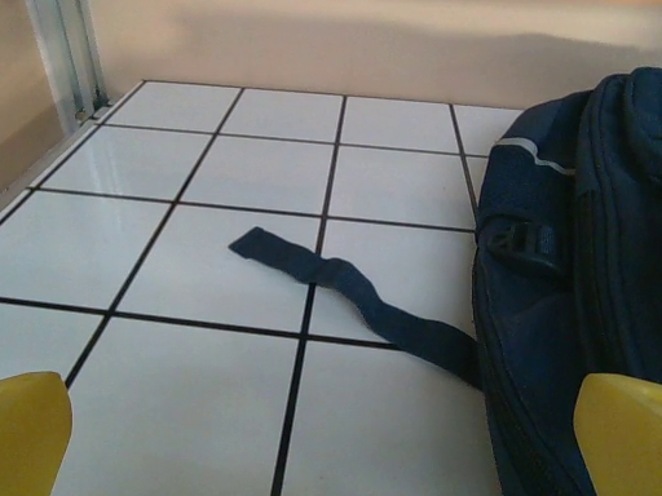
<question>What forward distance along the tool axis separates the fingertips from the loose strap at [349, 297]?</question>
<answer>5.9 inches.</answer>
<question>Do I correct left or right to get aligned with the bag at [626, 289]?</question>
<answer>Right.</answer>
<question>How much more forward travel do the fingers need to be level with the bag at [626, 289]?</question>
<answer>3.3 inches.</answer>
<question>For alignment with the loose strap at [349, 297], what lateral step should the arm take?</question>
<answer>Right 0.7 inches.</answer>
